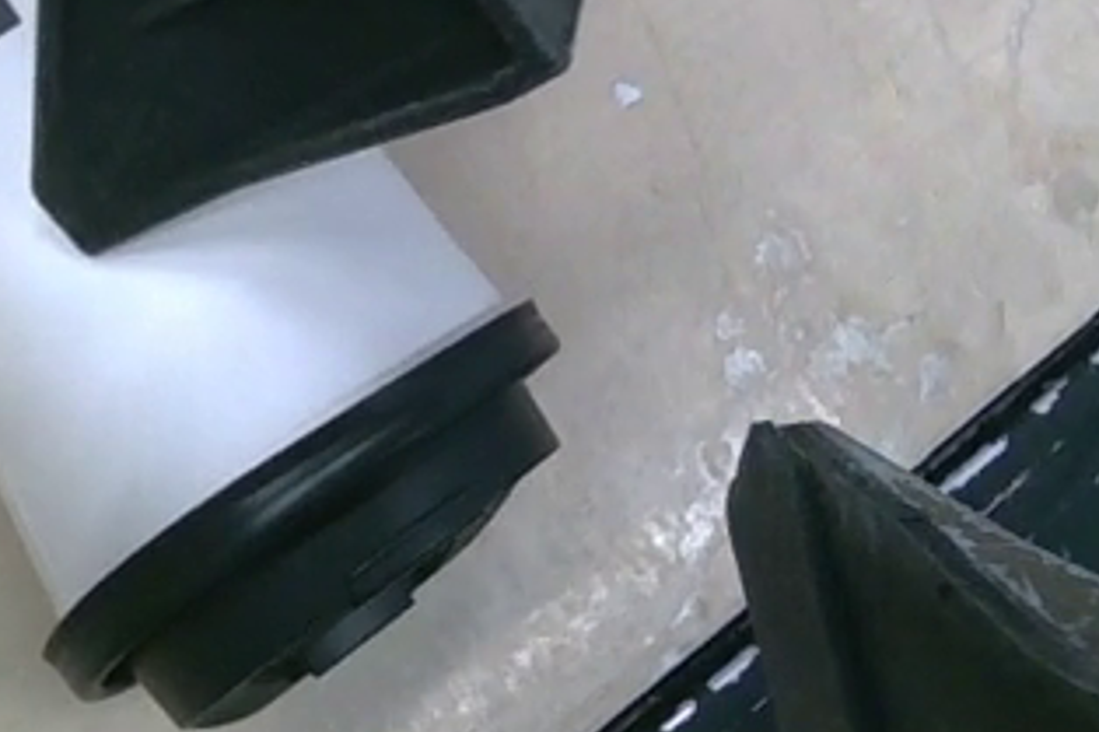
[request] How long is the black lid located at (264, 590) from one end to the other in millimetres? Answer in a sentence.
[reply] The real-world length of the black lid located at (264, 590) comes to approximately 68 millimetres.
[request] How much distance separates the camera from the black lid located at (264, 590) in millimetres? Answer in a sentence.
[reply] From where the picture was taken, the black lid located at (264, 590) is about 186 millimetres away.
